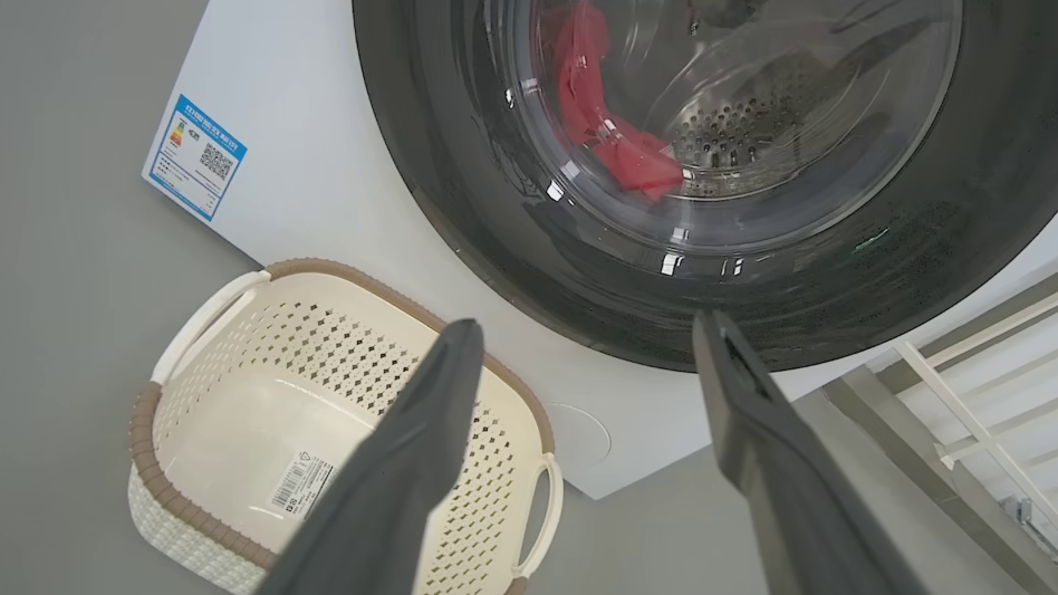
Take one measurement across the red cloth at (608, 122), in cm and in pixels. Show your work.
True size ≈ 15.8 cm
Edges: (561, 30), (647, 197)
Size in pixels = √((647 − 561)² + (197 − 30)²) = 188 px
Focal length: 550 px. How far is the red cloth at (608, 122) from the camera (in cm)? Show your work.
Distance from the camera = focal length × true size / size in pixels = 550 × 15.8 / 188 = 46.2 cm
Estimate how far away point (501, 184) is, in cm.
39.9
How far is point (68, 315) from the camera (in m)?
0.40
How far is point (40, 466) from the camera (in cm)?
34.2
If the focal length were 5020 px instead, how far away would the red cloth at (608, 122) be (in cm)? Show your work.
Distance from the camera = focal length × true size / size in pixels = 5020 × 15.8 / 188 = 421.9 cm
